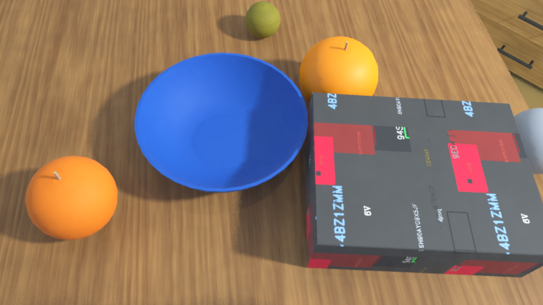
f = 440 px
The camera sees the bowl near x=221, y=122 at a depth of 46.7 cm.
The camera sees the box near x=419, y=187 at a depth of 37.3 cm.
The camera sees the ball near x=262, y=19 at a depth of 51.0 cm.
The camera sees the surface at x=285, y=96 at a depth of 45.4 cm.
The camera sees the surface at x=204, y=79 at a depth of 47.0 cm.
The camera sees the surface at x=53, y=200 at a depth of 34.5 cm.
